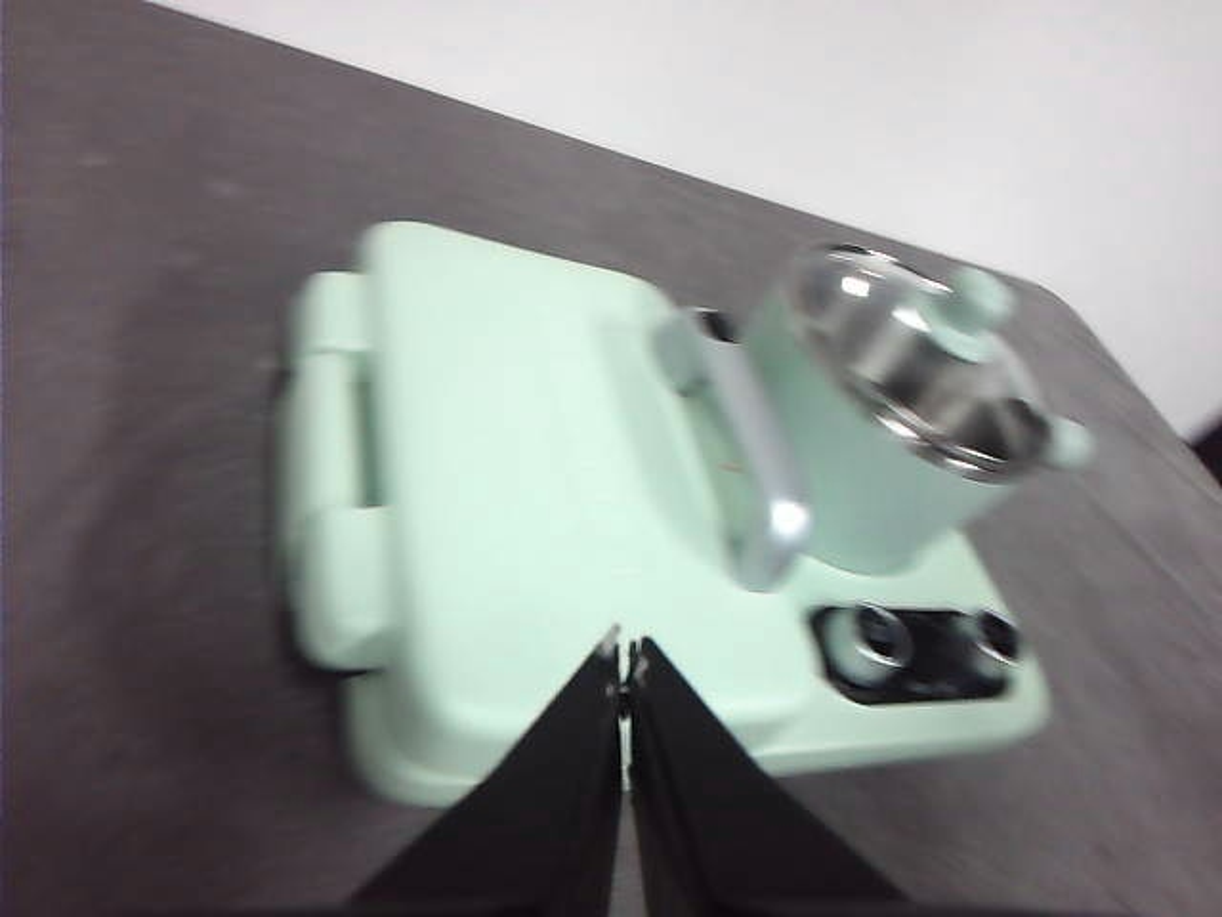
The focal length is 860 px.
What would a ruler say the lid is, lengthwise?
5.9 inches

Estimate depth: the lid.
16.6 inches

